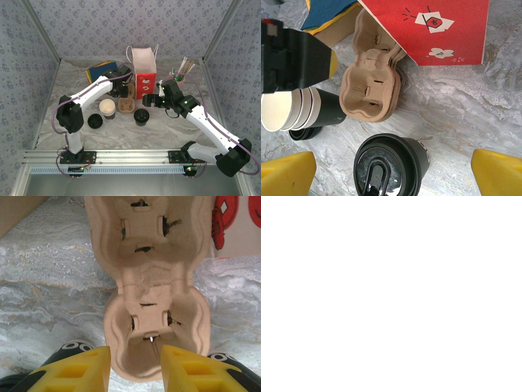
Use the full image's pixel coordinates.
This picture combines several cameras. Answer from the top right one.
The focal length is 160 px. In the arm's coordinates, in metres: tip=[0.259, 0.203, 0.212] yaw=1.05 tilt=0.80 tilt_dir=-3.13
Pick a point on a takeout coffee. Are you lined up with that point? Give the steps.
Takeout coffee: at (391, 165)
Going straight down, the gripper lands at: (448, 142)
Offset right in the image ~ -0.042 m
Offset up in the image ~ -0.019 m
Image right, in the arm's axes = (cos(yaw), sin(yaw)) = (cos(1.05), sin(1.05)) = (0.498, 0.867)
Image up, in the arm's axes = (-sin(yaw), cos(yaw)) = (-0.867, 0.498)
Move = offset right * image right + offset up * image up = -0.042 * (0.498, 0.867) + (-0.019) * (-0.867, 0.498) = (-0.004, -0.046) m
Goal = tip + move = (0.259, 0.203) + (-0.004, -0.046) = (0.255, 0.157) m
Length of the move = sqrt((-0.004)**2 + (-0.046)**2) = 0.046 m
Lined up (within 0.02 m)? 0.046 >= 0.02, so no
